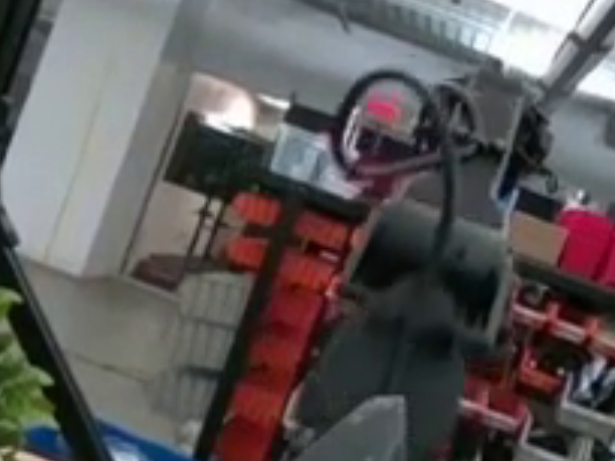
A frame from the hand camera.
Which is nearer to the camera, would you say: the point at column 275, row 233 or the point at column 369, row 248?
Answer: The point at column 369, row 248, I think.
What's the distance to the point at column 221, row 10 from the camera position in centimeters? Round it.
Answer: Depth: 545 cm.
distance camera the point at column 483, row 49
Report lengths in centimeters. Round it.
Answer: Looks like 509 cm.
dist the point at column 161, row 266 to the point at column 221, row 10 in centimeters? Round it.
Answer: approx 144 cm
How far does the camera sit from the point at column 598, row 164 in centimeters? Round it.
Answer: Depth: 481 cm.
In this image, is the point at column 161, row 266 over 1300 cm away from the camera? (yes/no)
Answer: no
